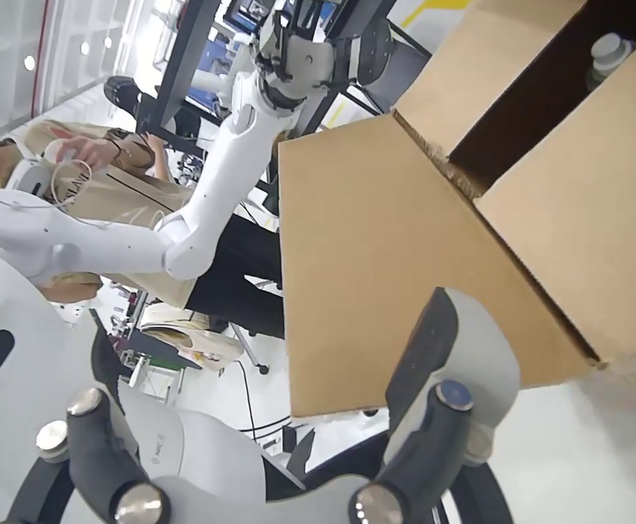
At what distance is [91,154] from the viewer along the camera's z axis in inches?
31.72

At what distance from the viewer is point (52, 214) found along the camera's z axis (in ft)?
1.44

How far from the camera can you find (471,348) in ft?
0.27

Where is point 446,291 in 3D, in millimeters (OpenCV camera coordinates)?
(37, 10, 101)

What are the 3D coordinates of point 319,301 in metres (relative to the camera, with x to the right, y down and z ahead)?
(-0.001, 0.026, 0.186)

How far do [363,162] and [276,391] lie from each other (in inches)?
63.94

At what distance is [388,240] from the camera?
0.677 ft

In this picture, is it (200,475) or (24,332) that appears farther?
(200,475)

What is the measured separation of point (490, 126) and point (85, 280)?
93.9 centimetres

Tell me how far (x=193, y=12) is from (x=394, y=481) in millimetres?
835

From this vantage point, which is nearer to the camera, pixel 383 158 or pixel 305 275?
pixel 305 275

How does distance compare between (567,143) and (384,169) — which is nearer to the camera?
(567,143)

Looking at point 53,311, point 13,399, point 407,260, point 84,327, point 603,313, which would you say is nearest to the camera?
point 84,327

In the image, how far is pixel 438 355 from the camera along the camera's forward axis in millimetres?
85

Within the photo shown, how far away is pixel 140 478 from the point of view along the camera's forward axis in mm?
57

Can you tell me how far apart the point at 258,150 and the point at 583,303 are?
1.508ft

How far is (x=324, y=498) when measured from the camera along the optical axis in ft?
0.18

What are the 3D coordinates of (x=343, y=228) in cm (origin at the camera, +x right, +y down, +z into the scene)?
(1.5, -1.9, 22.1)

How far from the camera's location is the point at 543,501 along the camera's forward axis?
251 mm

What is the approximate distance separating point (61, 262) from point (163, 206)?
43.7 cm

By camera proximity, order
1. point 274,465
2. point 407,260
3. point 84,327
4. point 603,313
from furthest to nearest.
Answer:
point 274,465, point 407,260, point 603,313, point 84,327

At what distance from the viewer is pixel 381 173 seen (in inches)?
9.94

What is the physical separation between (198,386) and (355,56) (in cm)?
276.6
